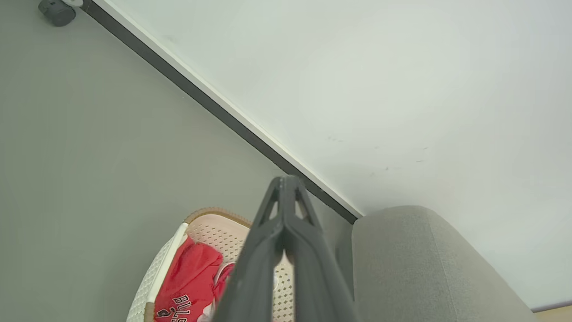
<question>Estimate depth: point (267, 26). In cm, please. Tell me briefly.</question>
<answer>Point (267, 26) appears at a camera distance of 59.3 centimeters.</answer>
<question>Estimate depth: point (537, 34). In cm, please. Tell me briefly.</question>
<answer>Point (537, 34) appears at a camera distance of 53.5 centimeters.</answer>
<question>Estimate depth: the basket near (158, 278). In cm, please. Tell me briefly.</question>
<answer>The basket near (158, 278) appears at a camera distance of 35.6 centimeters.</answer>
<question>Estimate depth: point (563, 81). In cm, please. Tell me briefly.</question>
<answer>Point (563, 81) appears at a camera distance of 58.5 centimeters.</answer>
<question>Estimate depth: point (554, 119). In cm, please. Tell me briefly.</question>
<answer>Point (554, 119) appears at a camera distance of 64.3 centimeters.</answer>
